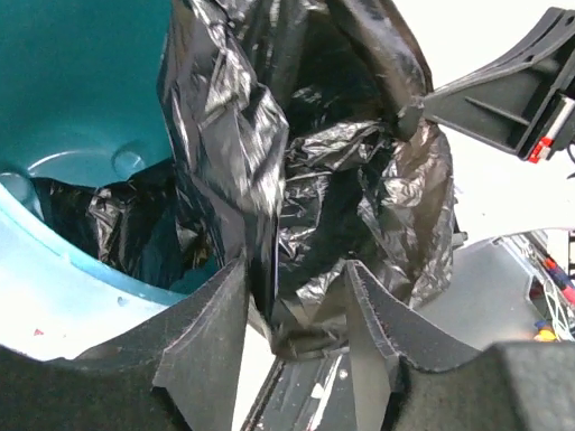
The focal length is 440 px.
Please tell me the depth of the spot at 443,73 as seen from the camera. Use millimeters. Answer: As far as I can tell, the spot at 443,73 is 722 mm from the camera.
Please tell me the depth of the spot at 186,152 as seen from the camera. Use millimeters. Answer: As far as I can tell, the spot at 186,152 is 164 mm from the camera.
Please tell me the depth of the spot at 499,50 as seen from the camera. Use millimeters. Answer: As far as I can tell, the spot at 499,50 is 659 mm from the camera.
